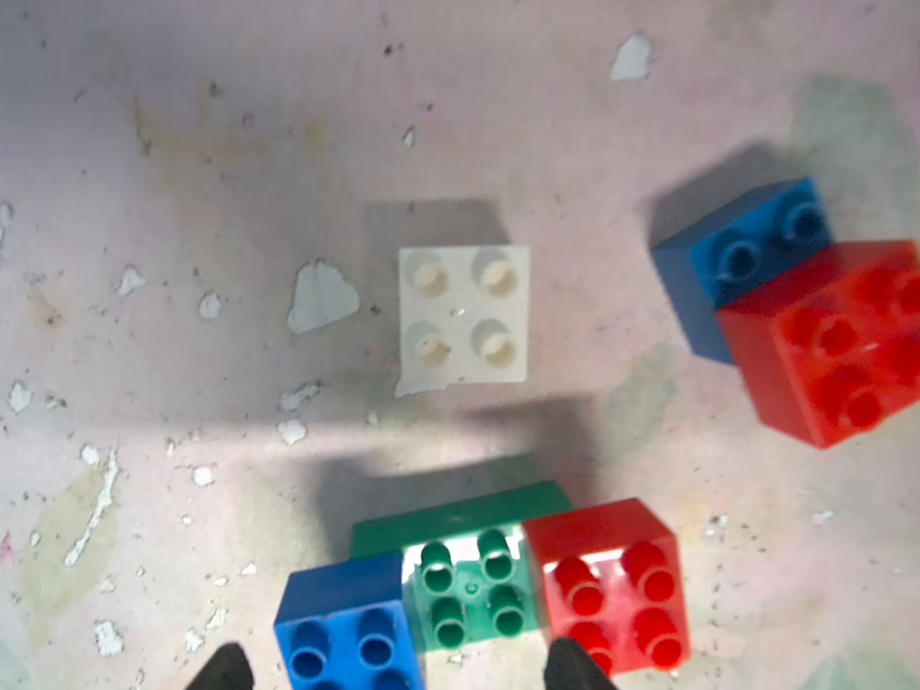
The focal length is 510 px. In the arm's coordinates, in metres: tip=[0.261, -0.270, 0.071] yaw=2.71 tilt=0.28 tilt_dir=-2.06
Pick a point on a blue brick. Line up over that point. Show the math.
Blue brick: pixel (345, 637)
Where the gripper would land: (394, 500)
Offset right in the image ≈ -0.012 m
Offset up in the image ≈ -0.014 m
Image right, in the arm's axes = (cos(yaw), sin(yaw)) = (cos(2.71), sin(2.71)) = (-0.908, 0.418)
Image up, in the arm's axes = (-sin(yaw), cos(yaw)) = (-0.418, -0.908)
Move = offset right · image right + offset up · image up = -0.012 · (-0.908, 0.418) + (-0.014) · (-0.418, -0.908) = (0.017, 0.008) m
Target = tip + move = (0.261, -0.270) + (0.017, 0.008) = (0.278, -0.262) m
Length of the move = √(0.017² + 0.008²) = 0.019 m
Lined up already (within 0.02 m)? 0.019 < 0.02, so yes
